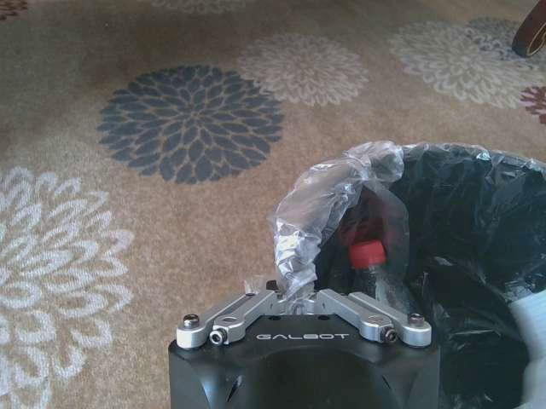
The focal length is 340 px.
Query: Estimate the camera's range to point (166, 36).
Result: about 88.4 cm
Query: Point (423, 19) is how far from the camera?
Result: about 111.5 cm
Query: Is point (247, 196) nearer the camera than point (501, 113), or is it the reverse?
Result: point (247, 196)
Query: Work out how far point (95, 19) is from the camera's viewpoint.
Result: about 89.8 cm
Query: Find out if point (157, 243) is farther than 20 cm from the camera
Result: yes
